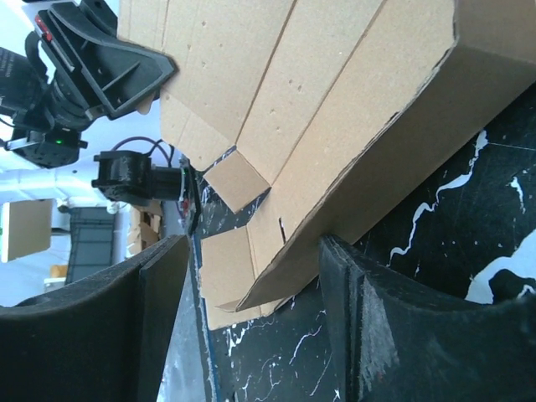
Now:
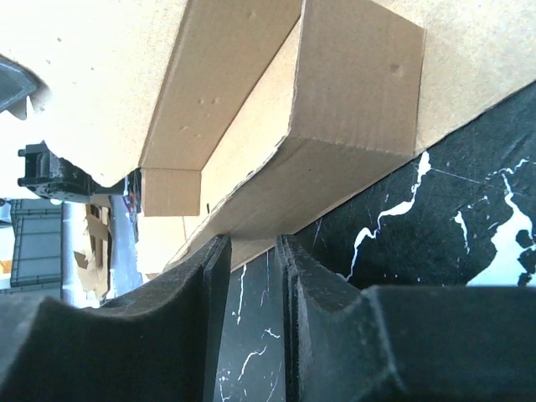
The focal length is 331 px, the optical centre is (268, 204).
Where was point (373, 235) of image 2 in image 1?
[432, 208]
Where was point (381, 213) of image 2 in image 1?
[439, 188]
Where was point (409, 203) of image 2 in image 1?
[467, 176]
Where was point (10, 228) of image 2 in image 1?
[68, 235]
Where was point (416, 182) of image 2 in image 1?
[474, 156]
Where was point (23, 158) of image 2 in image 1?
[97, 163]
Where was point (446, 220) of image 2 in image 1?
[503, 186]
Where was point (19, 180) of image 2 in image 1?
[93, 181]
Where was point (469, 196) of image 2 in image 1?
[524, 162]
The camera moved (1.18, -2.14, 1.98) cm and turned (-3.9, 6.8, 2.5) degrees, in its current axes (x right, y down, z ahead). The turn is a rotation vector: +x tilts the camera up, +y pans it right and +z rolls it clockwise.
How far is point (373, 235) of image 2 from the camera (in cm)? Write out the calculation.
Same point in image 1: (432, 208)
Lens distortion: small
With the camera's turn undone = (432, 208) rotated by (3.9, -6.8, -2.5) degrees = (385, 180)
Shift in y = 180 - 235 = -55 px
Pixels from centre = 180 - 204 = -24 px
Depth = (focal length * move down - pixels from centre * move ahead) / shift = (331 * (-2.14) - (-24) * 1.98) / (-55) = (-708.34 - (-47.52)) / (-55) = -660.82 / (-55) = 12.0 cm
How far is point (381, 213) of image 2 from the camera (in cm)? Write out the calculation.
Same point in image 1: (439, 188)
Lens distortion: small
With the camera's turn undone = (439, 188) rotated by (3.9, -6.8, -2.5) degrees = (391, 160)
Shift in y = 160 - 213 = -53 px
Pixels from centre = 160 - 204 = -44 px
Depth = (focal length * move down - pixels from centre * move ahead) / shift = (331 * (-2.14) - (-44) * 1.98) / (-53) = (-708.34 - (-87.12)) / (-53) = -621.22 / (-53) = 11.7 cm
